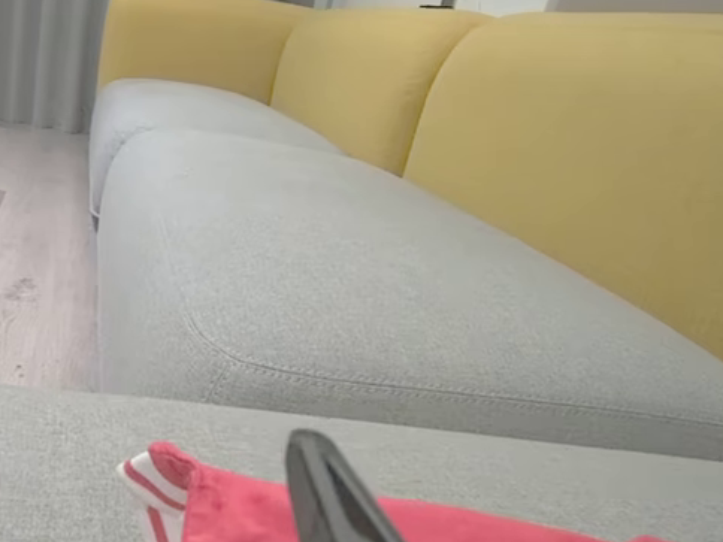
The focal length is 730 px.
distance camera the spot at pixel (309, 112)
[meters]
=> 2.274
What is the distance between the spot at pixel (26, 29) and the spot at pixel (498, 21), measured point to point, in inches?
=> 95.8
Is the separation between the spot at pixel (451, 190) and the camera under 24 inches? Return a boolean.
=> false
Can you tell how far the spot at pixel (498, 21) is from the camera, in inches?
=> 62.1
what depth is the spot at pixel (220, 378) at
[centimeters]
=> 52.3
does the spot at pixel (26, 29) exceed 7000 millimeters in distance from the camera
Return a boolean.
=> false
